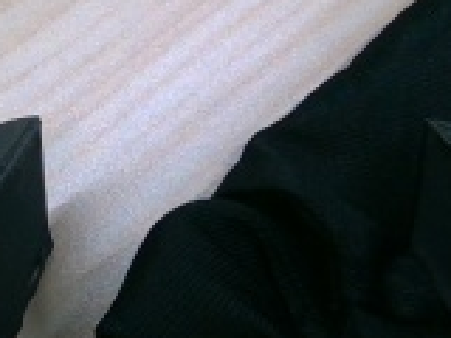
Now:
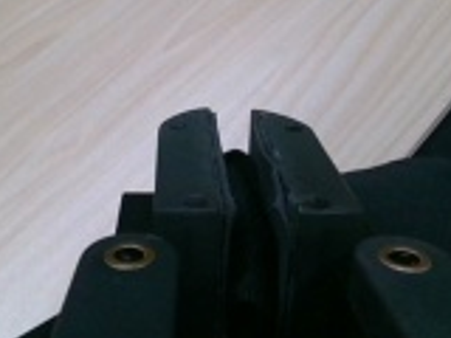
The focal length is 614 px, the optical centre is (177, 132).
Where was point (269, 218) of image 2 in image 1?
on the gripper
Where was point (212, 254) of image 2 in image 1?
on the gripper
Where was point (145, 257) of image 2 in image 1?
on the gripper
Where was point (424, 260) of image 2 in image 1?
on the gripper
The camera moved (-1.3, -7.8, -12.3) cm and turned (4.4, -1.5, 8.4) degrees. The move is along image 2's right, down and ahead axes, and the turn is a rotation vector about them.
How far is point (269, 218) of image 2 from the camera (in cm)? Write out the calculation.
In image 1: it moves with the camera, so can't triangulate
Depth by eye ≈ 9.2 cm
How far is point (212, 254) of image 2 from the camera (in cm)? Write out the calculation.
In image 1: it moves with the camera, so can't triangulate
Depth by eye ≈ 8.4 cm
